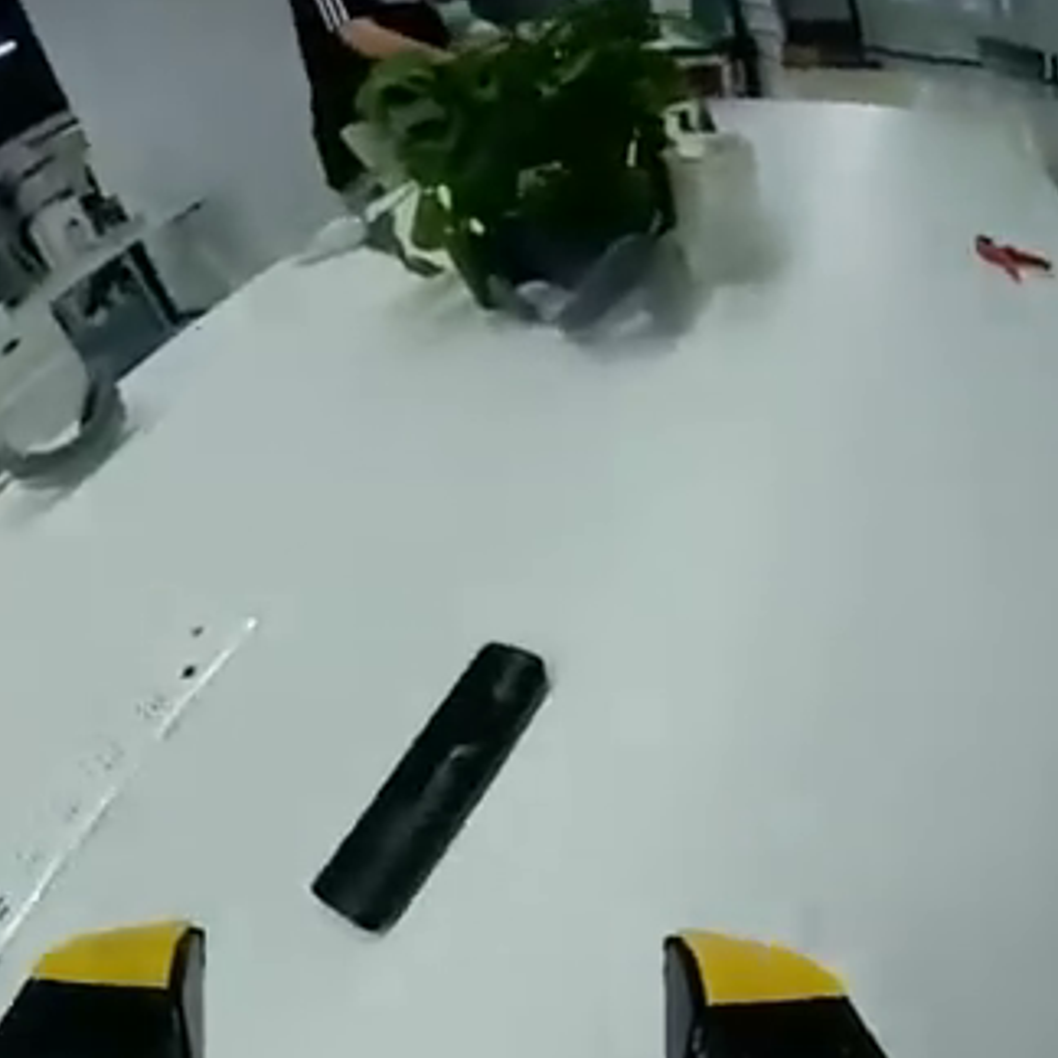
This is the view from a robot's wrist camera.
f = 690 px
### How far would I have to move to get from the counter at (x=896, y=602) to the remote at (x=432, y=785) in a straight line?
24.7 cm

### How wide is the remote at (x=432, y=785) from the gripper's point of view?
4.2 cm

